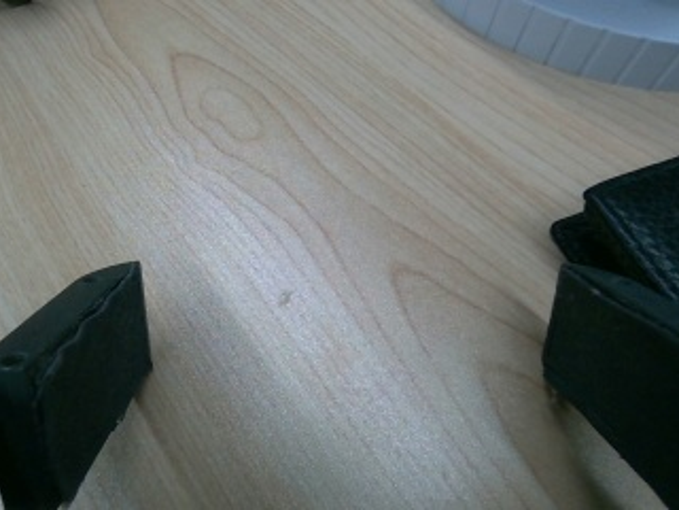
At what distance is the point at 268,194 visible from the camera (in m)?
0.119

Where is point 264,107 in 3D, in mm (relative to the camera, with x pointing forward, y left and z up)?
(133, 22, 43)

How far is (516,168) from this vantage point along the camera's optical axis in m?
0.127

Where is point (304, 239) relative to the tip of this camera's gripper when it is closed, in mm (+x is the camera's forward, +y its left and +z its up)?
(0, 9, 10)

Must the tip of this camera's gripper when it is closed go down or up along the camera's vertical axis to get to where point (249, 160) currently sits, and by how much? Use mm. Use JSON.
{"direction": "up", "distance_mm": 32}

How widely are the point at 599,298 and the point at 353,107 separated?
0.086 m

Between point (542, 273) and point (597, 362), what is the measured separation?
3.8 centimetres

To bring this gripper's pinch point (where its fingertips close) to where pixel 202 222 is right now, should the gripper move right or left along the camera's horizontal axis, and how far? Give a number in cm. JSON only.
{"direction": "left", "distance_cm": 3.5}

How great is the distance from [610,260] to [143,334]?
10.0 cm

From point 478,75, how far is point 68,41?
0.131 metres

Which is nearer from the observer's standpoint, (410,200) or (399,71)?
(410,200)

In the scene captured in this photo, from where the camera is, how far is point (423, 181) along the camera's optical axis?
0.405 ft

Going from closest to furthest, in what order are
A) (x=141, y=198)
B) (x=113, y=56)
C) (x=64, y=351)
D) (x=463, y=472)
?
(x=64, y=351) < (x=463, y=472) < (x=141, y=198) < (x=113, y=56)

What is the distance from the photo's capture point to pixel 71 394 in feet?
0.198

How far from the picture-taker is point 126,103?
0.131 m

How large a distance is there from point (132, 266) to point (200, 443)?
37mm

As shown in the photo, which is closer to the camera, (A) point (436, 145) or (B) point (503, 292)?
(B) point (503, 292)

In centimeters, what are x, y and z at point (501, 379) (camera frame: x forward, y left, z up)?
(10.0, -3.4, -2.6)

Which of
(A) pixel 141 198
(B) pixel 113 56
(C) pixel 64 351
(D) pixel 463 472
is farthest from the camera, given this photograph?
(B) pixel 113 56

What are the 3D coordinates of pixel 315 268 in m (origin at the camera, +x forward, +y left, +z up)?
(0.110, 0.006, -0.003)

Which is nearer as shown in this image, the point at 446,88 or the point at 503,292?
the point at 503,292

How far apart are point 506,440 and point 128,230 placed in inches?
3.83

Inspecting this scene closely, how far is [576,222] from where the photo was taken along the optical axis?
11.6cm

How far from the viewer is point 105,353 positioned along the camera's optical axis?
6.9cm

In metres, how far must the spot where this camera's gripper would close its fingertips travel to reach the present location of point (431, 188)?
0.035

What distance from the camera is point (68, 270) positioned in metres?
0.105

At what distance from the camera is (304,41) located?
0.484ft
